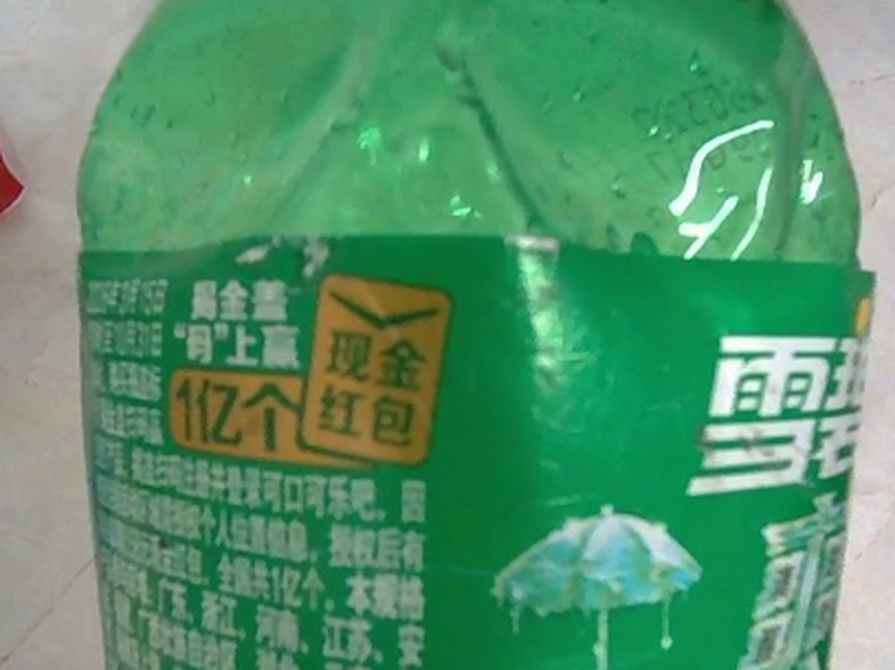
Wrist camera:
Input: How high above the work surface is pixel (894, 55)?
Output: 0.0 in
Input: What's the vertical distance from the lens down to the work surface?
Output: 10.7 in
